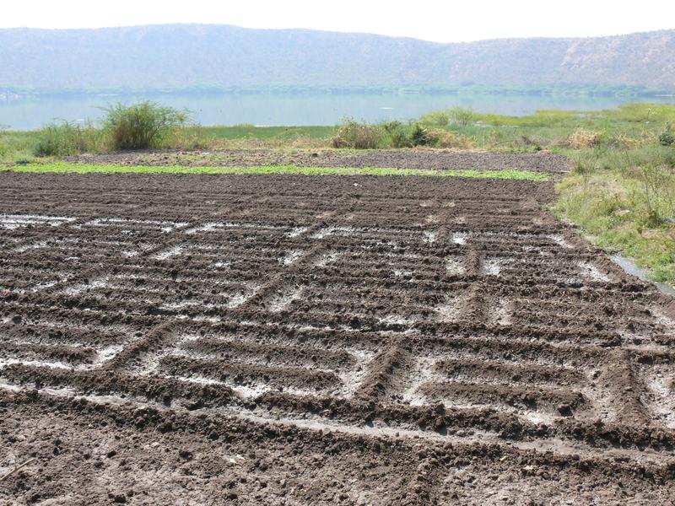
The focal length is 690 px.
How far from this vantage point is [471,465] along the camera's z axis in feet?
13.1

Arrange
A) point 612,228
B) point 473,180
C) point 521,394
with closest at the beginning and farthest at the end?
point 521,394
point 612,228
point 473,180

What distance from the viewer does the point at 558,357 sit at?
5.50 meters

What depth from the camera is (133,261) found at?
8.41 meters

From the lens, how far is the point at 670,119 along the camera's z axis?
38125mm

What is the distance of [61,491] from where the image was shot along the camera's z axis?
3.78m

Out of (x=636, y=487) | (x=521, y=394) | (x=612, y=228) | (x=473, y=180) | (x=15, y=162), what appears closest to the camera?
(x=636, y=487)

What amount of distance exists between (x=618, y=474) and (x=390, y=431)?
4.50ft

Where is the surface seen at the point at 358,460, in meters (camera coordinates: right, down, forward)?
(0.12, 1.23, 4.05)

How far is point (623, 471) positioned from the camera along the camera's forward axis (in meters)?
3.92

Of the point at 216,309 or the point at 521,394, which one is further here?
the point at 216,309

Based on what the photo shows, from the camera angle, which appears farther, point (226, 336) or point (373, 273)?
point (373, 273)

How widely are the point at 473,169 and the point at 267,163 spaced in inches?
238

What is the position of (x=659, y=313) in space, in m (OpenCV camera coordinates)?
(3.12, 0.58, 6.65)

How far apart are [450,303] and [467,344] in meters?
1.18

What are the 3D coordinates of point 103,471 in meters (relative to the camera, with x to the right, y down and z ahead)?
(-1.36, 1.26, 3.97)

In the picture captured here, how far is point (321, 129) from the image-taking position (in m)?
38.4

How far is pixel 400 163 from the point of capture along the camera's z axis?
20703 mm

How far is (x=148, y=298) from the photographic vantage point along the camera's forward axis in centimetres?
700

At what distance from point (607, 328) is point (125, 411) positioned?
4159 millimetres

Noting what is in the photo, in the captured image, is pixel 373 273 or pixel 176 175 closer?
pixel 373 273

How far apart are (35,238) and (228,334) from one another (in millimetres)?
5027

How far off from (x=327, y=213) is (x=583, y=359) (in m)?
6.94
